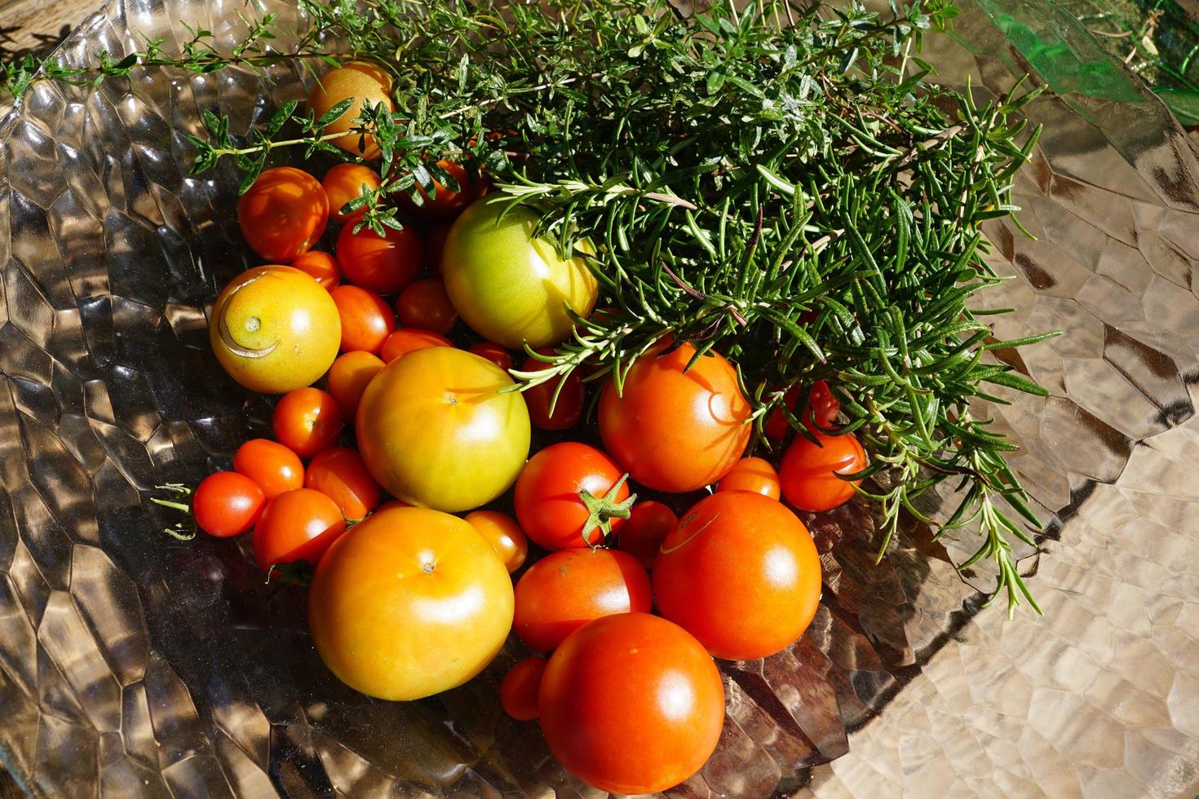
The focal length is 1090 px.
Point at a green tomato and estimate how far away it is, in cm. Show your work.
Pixel: (513, 277)
Edges: (453, 223), (569, 329)
Apparent size = √((569 − 453)² + (329 − 223)²) = 157 px
Real size ≈ 5.8 cm
Depth = focal length × real size / apparent size = 1090 × 5.8 / 157 = 40.3 cm
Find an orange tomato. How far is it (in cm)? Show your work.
Pixel: (283, 214)
Edges: (262, 257), (303, 171)
Apparent size = √((303 − 262)² + (257 − 171)²) = 95 px
Real size ≈ 3.6 cm
Depth = focal length × real size / apparent size = 1090 × 3.6 / 95 = 41.3 cm
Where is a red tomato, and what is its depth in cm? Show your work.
Pixel: (739, 575)
Edges: (687, 512), (794, 641)
Apparent size = √((794 − 687)² + (641 − 512)²) = 168 px
Real size ≈ 5.8 cm
Depth = focal length × real size / apparent size = 1090 × 5.8 / 168 = 37.6 cm
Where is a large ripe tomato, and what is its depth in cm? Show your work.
Pixel: (409, 604)
Edges: (313, 635), (507, 573)
Apparent size = √((507 − 313)² + (635 − 573)²) = 204 px
Real size ≈ 6.6 cm
Depth = focal length × real size / apparent size = 1090 × 6.6 / 204 = 35.3 cm
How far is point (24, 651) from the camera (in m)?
0.319
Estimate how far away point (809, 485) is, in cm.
40.5
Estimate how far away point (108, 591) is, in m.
0.351
